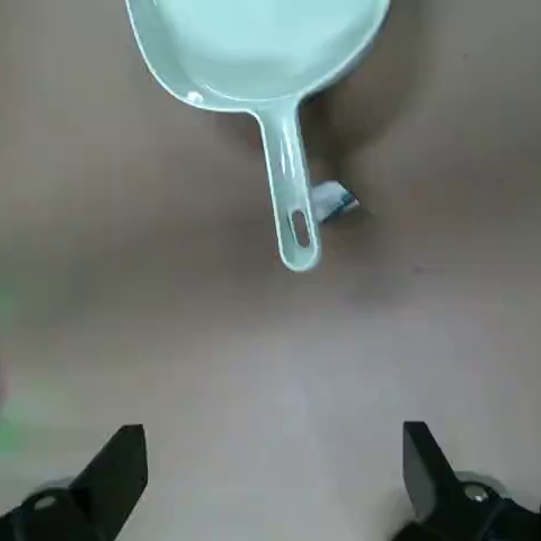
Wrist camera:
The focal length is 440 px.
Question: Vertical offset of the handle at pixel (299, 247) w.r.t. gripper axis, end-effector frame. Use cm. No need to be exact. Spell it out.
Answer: five centimetres up

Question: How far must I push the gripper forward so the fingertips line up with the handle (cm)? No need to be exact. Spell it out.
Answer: eighteen centimetres

